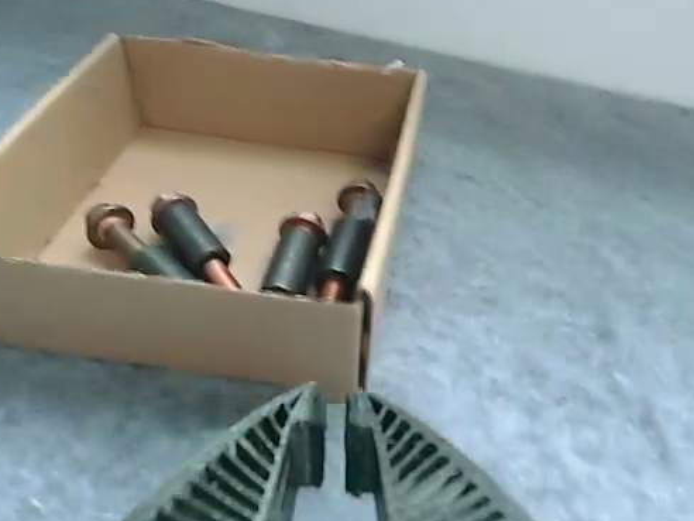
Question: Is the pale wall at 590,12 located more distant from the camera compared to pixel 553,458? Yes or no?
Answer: Yes.

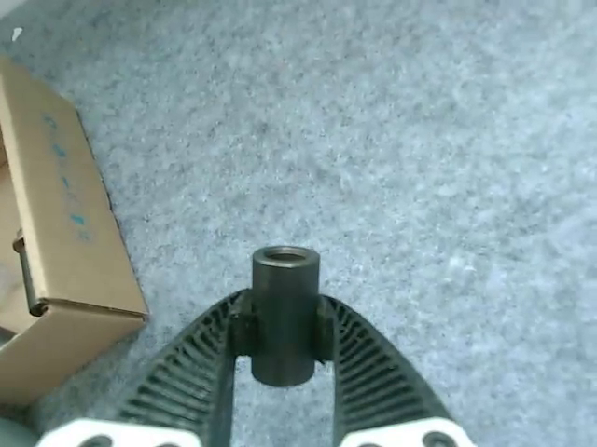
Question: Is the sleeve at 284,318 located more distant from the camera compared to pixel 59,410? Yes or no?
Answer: No.

